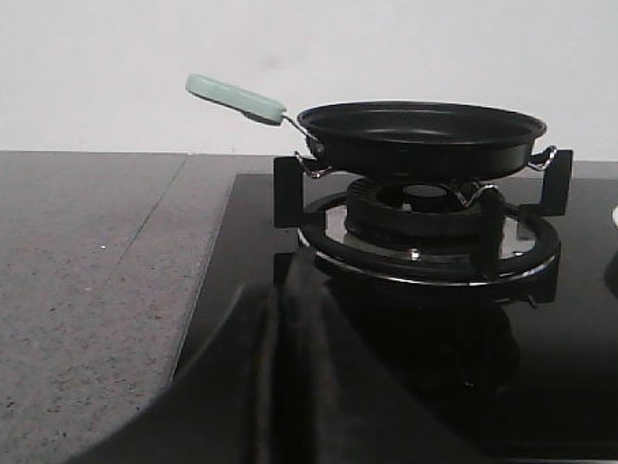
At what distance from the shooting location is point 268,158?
727mm

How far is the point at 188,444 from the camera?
0.07 metres

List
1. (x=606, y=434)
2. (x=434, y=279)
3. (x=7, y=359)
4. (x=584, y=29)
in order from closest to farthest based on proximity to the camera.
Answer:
(x=606, y=434) → (x=7, y=359) → (x=434, y=279) → (x=584, y=29)

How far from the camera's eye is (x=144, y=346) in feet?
1.12

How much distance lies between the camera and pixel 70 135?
724mm

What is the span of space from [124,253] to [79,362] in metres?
0.14

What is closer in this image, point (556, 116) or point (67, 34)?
point (67, 34)

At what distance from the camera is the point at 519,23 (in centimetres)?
69.9

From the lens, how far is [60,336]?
348 millimetres

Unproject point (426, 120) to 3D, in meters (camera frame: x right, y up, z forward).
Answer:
(0.093, 0.088, 0.523)

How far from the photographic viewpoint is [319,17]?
0.69 metres

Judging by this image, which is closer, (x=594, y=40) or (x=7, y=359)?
(x=7, y=359)

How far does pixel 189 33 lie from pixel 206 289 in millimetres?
383

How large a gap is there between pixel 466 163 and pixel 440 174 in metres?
0.02

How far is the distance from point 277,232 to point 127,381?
207 mm

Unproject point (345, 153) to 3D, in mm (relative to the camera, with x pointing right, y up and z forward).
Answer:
(22, 48, 404)

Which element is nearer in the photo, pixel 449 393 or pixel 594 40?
pixel 449 393

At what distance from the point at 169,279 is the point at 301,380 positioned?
0.33m

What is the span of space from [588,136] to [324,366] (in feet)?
2.41

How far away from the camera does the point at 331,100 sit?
0.72 meters

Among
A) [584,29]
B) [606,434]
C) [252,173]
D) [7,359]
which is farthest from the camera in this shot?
[584,29]

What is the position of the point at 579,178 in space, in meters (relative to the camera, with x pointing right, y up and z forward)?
(0.266, 0.053, 0.668)

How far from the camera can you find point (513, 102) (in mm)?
729
